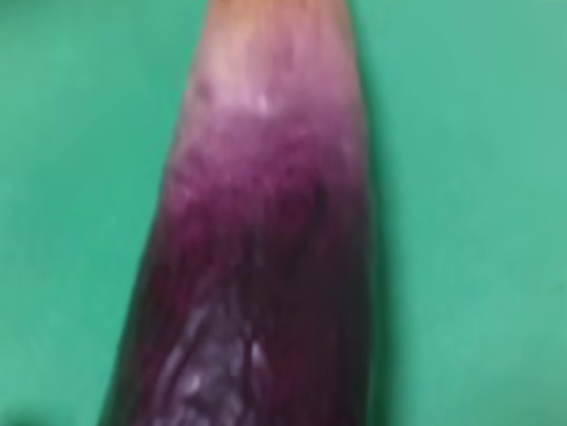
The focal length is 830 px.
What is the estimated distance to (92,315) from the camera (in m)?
0.16

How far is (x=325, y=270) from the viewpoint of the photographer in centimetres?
12.9

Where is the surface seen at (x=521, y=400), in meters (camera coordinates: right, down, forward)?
(0.047, 0.037, 0.168)

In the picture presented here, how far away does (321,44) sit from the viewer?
149mm

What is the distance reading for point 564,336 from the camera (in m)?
0.17

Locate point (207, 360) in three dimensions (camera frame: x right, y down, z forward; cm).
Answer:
(-1.1, 2.1, 11.7)

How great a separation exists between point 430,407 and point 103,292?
0.221 feet

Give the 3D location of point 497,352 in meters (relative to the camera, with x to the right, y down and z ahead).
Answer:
(0.043, 0.028, 0.171)

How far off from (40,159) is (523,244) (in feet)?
0.33

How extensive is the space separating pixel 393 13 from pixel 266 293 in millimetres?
92

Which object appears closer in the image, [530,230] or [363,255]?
[363,255]

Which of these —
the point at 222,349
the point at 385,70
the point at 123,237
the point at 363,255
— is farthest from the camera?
the point at 385,70

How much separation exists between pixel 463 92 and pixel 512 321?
0.05m

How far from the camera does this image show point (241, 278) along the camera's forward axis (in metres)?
0.12

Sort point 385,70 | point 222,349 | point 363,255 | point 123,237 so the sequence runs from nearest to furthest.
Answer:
point 222,349
point 363,255
point 123,237
point 385,70

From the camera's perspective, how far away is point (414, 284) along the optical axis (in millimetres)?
172

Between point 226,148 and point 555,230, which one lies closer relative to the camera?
point 226,148

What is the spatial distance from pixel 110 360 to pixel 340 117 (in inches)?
2.44

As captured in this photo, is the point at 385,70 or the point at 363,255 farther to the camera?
the point at 385,70

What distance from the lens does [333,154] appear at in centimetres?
13.9

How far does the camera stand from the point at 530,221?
181 millimetres

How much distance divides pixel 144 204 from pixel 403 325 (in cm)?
5.7

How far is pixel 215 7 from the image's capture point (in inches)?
6.10
